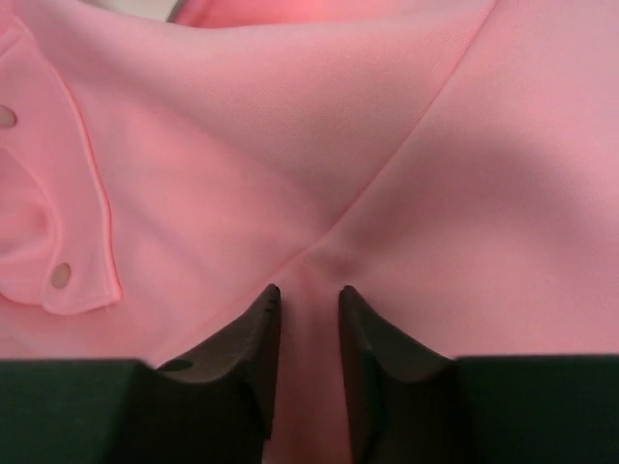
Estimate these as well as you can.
- Would a gripper entering from the left border of the photo reach the snap flap pocket seen at column 48, row 139 sooner than one entering from the right border?
- Yes.
- Gripper yanks the snap button seen at column 61, row 275 sideways, camera view: which way does it go, left or right?
- Right.
- Pulling the snap button seen at column 61, row 275 to centre it in the picture: is the trailing edge its left or right side?
- Left.
